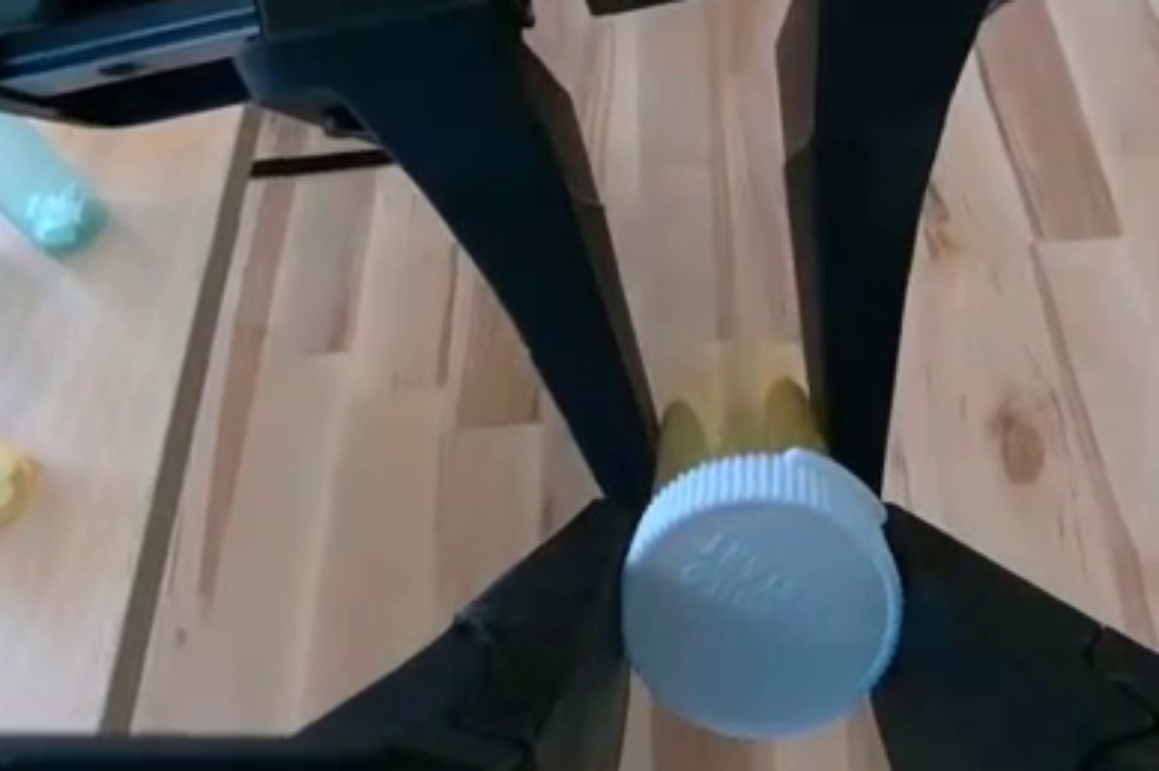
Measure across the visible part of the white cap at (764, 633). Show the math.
Actual span ≈ 2.7 cm
Edges: (744, 455), (777, 737)
Apparent span = √((777 - 744)² + (737 - 455)²) = 284 px
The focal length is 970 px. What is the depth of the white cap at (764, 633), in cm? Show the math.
Depth = focal length × actual span / apparent span = 970 × 2.7 / 284 = 9.2 cm
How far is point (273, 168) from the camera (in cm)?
50.7
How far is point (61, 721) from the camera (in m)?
0.225
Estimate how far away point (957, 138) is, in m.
0.473
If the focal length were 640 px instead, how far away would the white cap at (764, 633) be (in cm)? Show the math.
Depth = focal length × actual span / apparent span = 640 × 2.7 / 284 = 6.1 cm
